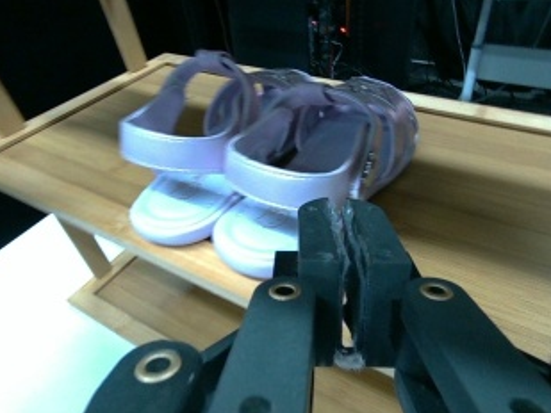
Prompt: How long would a straight line from the spot at <145, 148> to the spot at <371, 305> be?
(A) 0.141 m
(B) 0.087 m
(C) 0.054 m
Response: A

Prompt: How long would a straight line from the spot at <163, 216> to the spot at <478, 218> be?
(A) 0.089 m
(B) 0.168 m
Response: B

Prompt: How long would a straight line from the spot at <50, 298> to the spot at <0, 251> be?
(A) 0.125 m
(B) 0.069 m
(C) 0.038 m
Response: A

